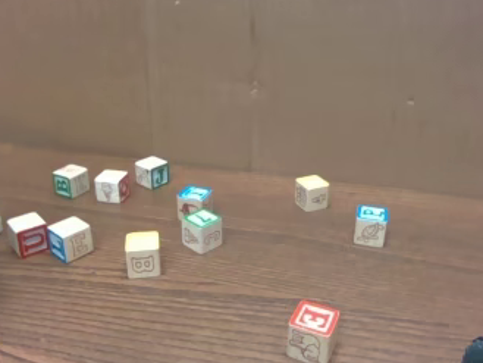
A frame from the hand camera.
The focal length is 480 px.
**Exceeds 2 cm in width: the pale wooden cube at <314, 319>?
(1) Yes
(2) No**
1

